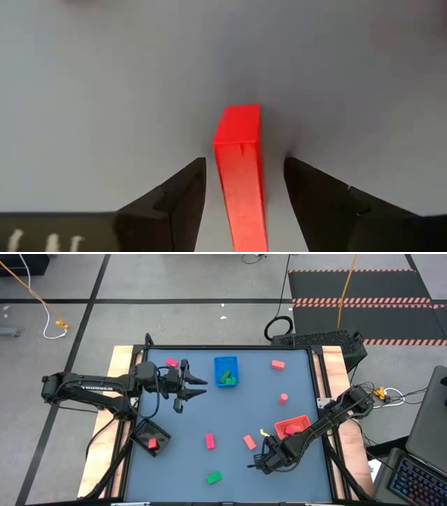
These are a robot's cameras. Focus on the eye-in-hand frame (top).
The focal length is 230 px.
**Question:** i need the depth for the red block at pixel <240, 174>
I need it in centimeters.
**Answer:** Looks like 8.3 centimeters.

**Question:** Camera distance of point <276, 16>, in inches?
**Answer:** Looks like 3.2 inches.

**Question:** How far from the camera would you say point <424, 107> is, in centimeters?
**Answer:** 8.8 centimeters or so.

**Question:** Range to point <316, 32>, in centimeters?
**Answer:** The camera is 8.2 centimeters from point <316, 32>.

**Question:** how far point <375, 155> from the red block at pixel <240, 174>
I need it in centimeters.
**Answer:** It comes to 6.4 centimeters.

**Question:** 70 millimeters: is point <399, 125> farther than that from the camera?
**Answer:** yes

